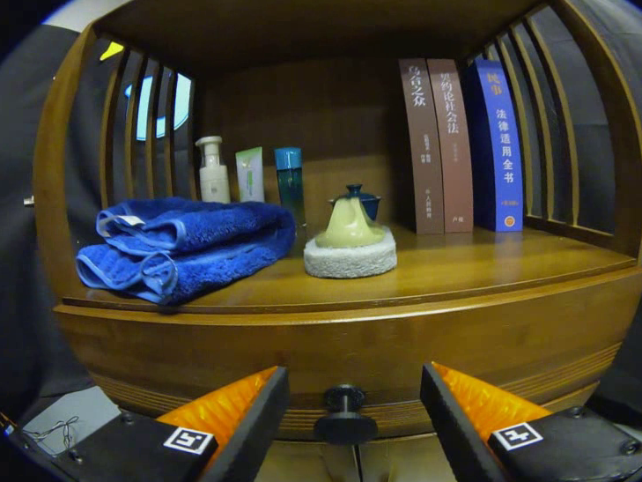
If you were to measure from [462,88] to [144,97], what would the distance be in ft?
1.525

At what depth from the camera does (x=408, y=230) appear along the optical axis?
364 mm

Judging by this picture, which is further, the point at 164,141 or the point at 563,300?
the point at 164,141

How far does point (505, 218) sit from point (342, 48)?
0.418m

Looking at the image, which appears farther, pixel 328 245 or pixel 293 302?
pixel 328 245

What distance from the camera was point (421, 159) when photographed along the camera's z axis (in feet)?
1.026

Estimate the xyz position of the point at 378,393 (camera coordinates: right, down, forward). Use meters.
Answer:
(0.030, 0.099, 0.139)

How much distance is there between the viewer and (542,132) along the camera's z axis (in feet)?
0.825

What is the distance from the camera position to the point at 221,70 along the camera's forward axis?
436 millimetres

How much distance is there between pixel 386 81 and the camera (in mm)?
439

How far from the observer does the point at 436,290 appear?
15.4 cm

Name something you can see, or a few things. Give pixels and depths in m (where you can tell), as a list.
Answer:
- white pump bottle (213,171): 0.399 m
- small dark round knob (343,413)
- pale tube (250,174): 0.401 m
- teal bottle (290,181): 0.398 m
- countertop (488,265): 0.186 m
- yellow-green lidded pot (350,226): 0.209 m

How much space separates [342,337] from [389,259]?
87 mm

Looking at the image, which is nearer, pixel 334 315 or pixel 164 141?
pixel 334 315

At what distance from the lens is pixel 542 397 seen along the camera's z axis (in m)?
0.127

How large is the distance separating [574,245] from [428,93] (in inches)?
10.17

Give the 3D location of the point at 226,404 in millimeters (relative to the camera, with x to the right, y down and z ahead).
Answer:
(-41, 76, 96)

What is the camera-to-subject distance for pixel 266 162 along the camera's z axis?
0.491 meters
